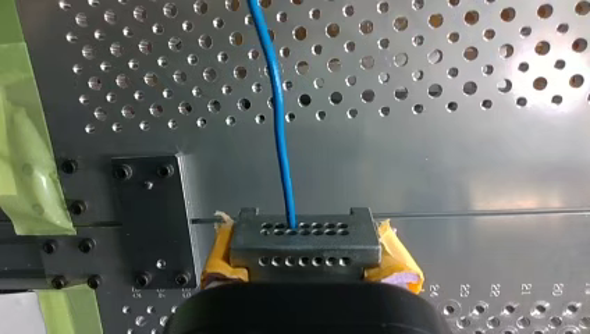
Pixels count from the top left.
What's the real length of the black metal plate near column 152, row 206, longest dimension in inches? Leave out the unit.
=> 3.8
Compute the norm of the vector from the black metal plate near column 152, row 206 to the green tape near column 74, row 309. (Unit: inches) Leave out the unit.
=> 4.6
